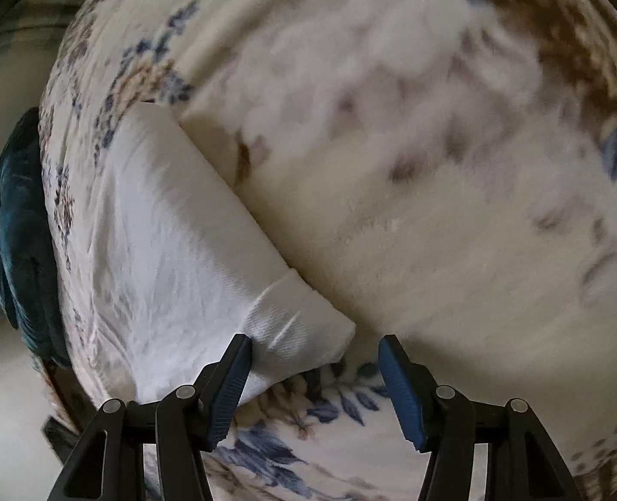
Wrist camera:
Question: checking depth order, point (254, 239) or point (510, 279) nearer the camera?
Answer: point (510, 279)

Question: From the camera, how far is point (417, 322), in m? Roughly is fine.
Answer: 0.12 meters

Question: Which one is more in the foreground, point (236, 385) or point (315, 77)?
Answer: point (236, 385)

Question: Of point (435, 397) and point (378, 177), which lies nearer to the camera?
Answer: point (435, 397)

Question: Measure the straight-line distance from point (378, 177) to point (417, 322). Measure in m. Roughly is fine.
Answer: 0.07 meters

